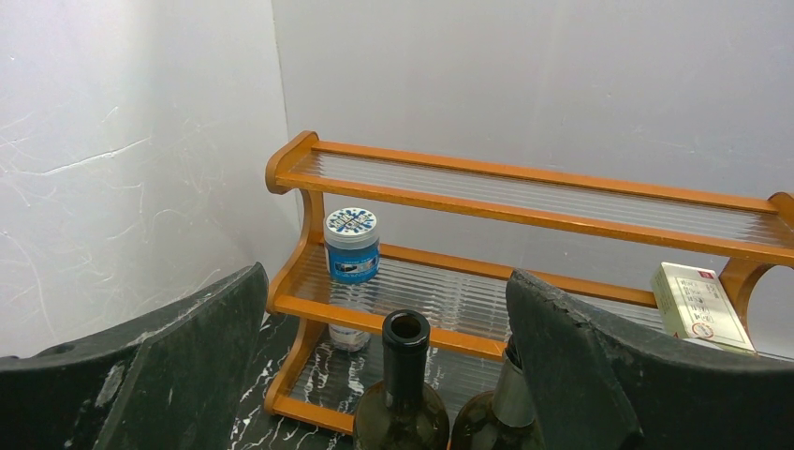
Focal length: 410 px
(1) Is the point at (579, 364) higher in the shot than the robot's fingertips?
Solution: no
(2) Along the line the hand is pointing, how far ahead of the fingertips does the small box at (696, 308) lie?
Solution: ~11.3 cm
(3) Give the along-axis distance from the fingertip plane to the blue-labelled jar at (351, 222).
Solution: ~21.9 cm
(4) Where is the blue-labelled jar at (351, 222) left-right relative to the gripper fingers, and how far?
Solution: left by 4.1 cm
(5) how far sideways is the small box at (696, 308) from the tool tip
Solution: right by 30.9 cm
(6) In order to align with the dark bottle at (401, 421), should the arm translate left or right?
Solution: right
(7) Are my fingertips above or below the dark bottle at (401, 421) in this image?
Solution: above
